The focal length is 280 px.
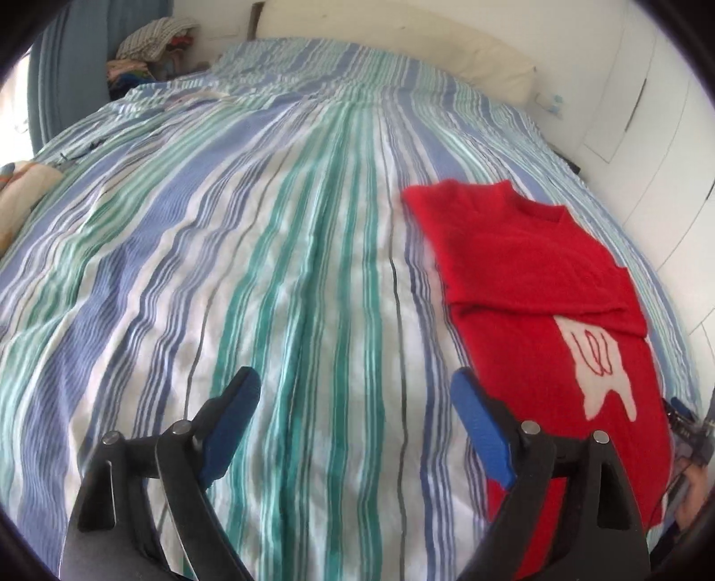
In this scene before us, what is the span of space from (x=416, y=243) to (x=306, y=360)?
14.2 centimetres

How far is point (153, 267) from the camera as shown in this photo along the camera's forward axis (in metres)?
0.161

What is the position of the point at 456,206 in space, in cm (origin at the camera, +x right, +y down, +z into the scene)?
(10.8, -9.5, 26.9)

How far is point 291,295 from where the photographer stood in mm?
166

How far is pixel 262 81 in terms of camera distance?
681 millimetres

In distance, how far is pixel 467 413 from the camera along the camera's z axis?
0.310 ft

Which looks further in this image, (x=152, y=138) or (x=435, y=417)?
(x=152, y=138)

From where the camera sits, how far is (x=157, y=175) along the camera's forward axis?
0.233 metres

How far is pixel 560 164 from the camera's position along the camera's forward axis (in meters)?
0.759

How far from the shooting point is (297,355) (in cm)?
14.4

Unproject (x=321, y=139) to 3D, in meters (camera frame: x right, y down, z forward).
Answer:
(-0.045, -0.220, 0.341)

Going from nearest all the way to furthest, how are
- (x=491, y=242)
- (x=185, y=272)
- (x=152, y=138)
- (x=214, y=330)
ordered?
1. (x=214, y=330)
2. (x=185, y=272)
3. (x=491, y=242)
4. (x=152, y=138)

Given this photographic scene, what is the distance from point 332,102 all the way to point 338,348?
598 millimetres

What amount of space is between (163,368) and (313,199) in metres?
0.184

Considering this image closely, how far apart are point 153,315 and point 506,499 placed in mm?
190

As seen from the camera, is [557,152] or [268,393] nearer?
[268,393]

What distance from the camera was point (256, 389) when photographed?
0.338 ft

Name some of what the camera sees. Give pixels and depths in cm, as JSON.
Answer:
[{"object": "red sweater", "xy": [536, 286], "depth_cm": 21.9}, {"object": "striped bed", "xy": [286, 276], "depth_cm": 17.6}]
